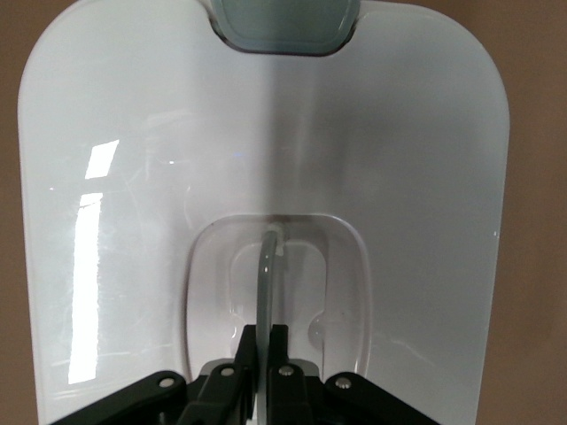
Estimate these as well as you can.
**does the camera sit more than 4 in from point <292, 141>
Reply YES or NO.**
YES

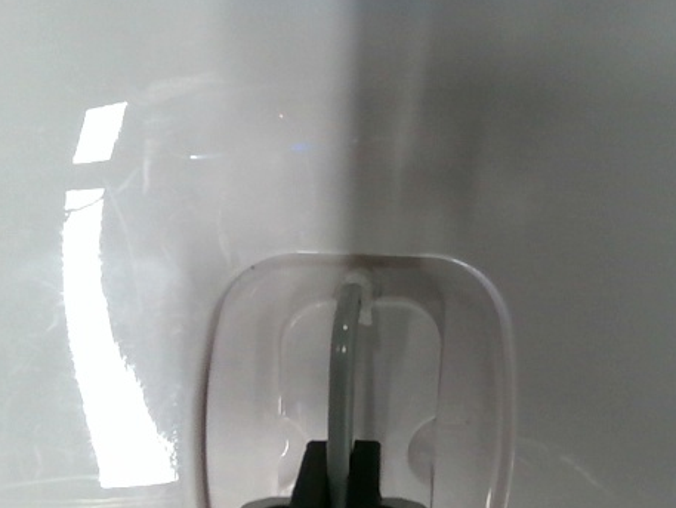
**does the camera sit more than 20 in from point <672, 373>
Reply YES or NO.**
NO

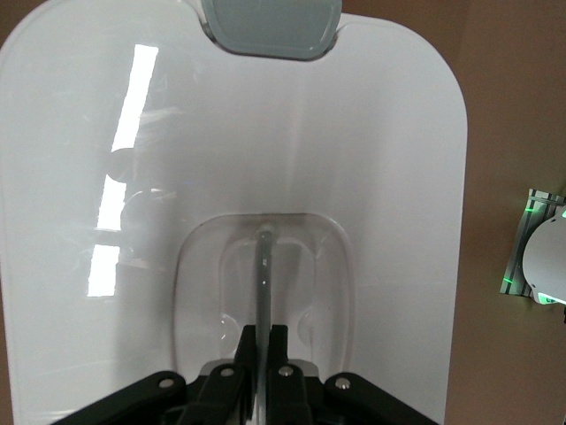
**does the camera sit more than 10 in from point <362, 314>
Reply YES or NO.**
NO

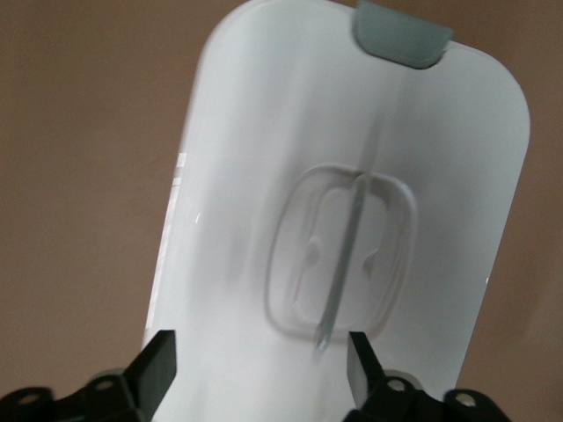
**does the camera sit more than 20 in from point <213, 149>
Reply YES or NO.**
NO

